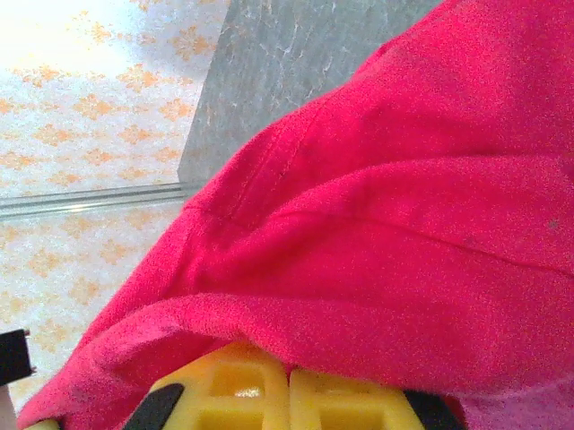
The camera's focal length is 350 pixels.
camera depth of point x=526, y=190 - 4.3 inches.
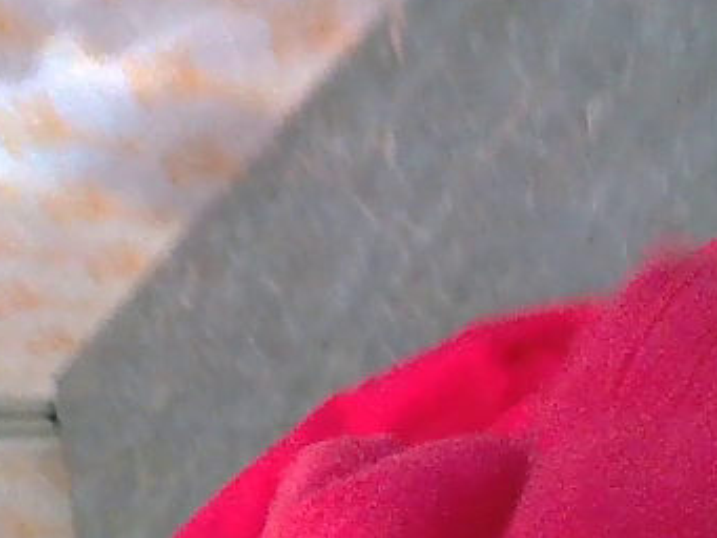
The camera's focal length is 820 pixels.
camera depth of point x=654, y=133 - 14.7 inches.
